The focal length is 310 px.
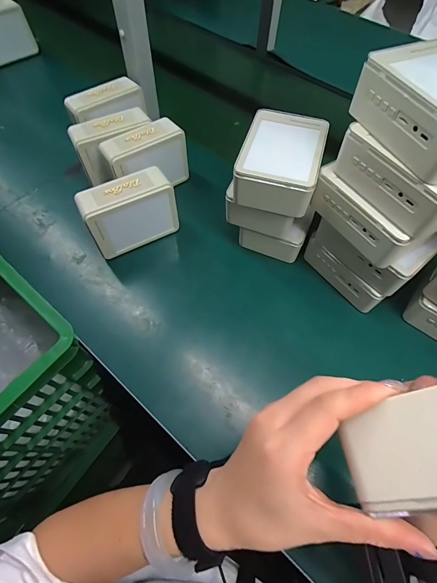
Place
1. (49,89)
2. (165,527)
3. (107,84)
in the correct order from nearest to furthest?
(165,527) < (107,84) < (49,89)

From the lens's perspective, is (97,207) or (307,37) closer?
(97,207)

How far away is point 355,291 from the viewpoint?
0.46 metres

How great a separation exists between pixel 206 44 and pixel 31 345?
41.69 inches

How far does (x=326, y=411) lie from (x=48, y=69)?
3.197ft

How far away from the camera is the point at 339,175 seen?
37.2 centimetres

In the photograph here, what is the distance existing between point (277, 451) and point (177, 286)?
0.39 metres

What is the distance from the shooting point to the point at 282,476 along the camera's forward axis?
0.17 m

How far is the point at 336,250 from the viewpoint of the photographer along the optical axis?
454mm

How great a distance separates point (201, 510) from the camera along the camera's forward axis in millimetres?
213

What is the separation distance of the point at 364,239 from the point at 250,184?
0.517ft

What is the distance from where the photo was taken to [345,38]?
1175 millimetres

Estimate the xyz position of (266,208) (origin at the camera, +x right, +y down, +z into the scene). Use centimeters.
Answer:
(6.6, -11.6, 42.5)

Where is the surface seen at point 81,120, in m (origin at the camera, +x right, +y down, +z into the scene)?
(-0.236, -0.294, 0.528)

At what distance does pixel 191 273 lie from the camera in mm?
539

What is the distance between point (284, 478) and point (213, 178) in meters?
0.54

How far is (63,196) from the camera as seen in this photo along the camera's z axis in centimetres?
57.8

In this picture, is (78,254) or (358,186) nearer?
(358,186)

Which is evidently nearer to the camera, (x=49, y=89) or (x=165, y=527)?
(x=165, y=527)

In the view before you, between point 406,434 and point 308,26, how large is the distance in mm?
1462

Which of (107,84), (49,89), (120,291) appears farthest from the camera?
(49,89)

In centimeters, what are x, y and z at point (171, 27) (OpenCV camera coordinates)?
(-15.3, -86.7, 100.8)

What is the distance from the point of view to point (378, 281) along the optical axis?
415 mm
